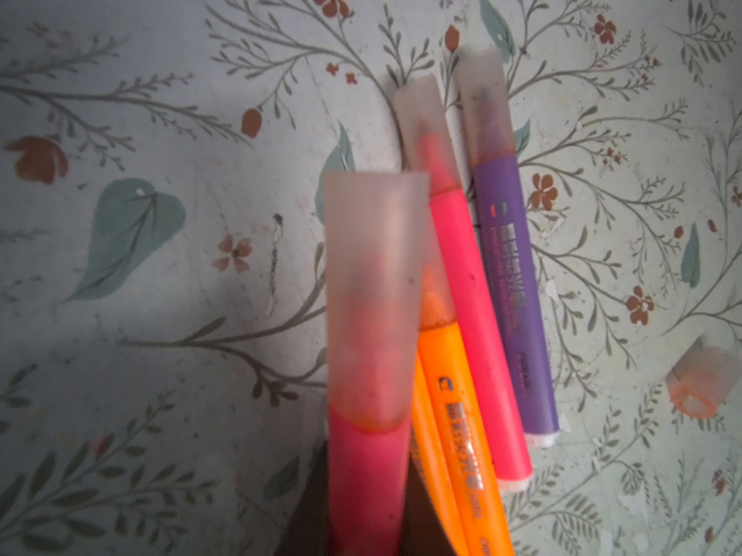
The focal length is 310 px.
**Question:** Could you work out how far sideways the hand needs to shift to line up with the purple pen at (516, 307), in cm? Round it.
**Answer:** 5 cm right.

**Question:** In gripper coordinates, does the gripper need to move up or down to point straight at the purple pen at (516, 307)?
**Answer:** Up.

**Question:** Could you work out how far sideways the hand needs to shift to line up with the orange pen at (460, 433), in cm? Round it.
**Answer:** 3 cm right.

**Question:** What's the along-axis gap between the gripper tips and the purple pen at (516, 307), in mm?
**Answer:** Roughly 30 mm.

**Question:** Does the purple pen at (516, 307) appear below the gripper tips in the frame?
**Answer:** No.

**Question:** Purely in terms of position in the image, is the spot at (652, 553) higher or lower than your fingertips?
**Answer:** Lower.

